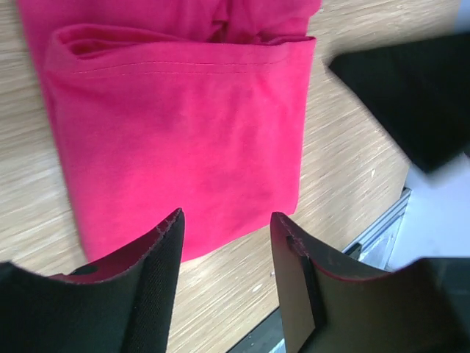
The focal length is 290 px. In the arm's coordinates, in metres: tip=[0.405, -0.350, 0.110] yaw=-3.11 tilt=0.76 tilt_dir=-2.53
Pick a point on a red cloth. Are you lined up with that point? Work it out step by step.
Red cloth: at (175, 98)
Going straight down, the gripper lands at: (161, 164)
Error right in the image ≈ 0.013 m
Error up in the image ≈ 0.045 m
Image right, in the arm's axes = (cos(yaw), sin(yaw)) = (cos(-3.11), sin(-3.11)) = (-1.000, -0.032)
Image up, in the arm's axes = (-sin(yaw), cos(yaw)) = (0.032, -1.000)
Move = error right × image right + error up × image up = 0.013 × (-1.000, -0.032) + 0.045 × (0.032, -1.000) = (-0.012, -0.045) m
Goal = tip + move = (0.405, -0.350) + (-0.012, -0.045) = (0.393, -0.395) m
Distance to move = √((-0.012)² + (-0.045)²) = 0.047 m
Lined up (within 0.02 m)? 0.047 ≥ 0.02, so no
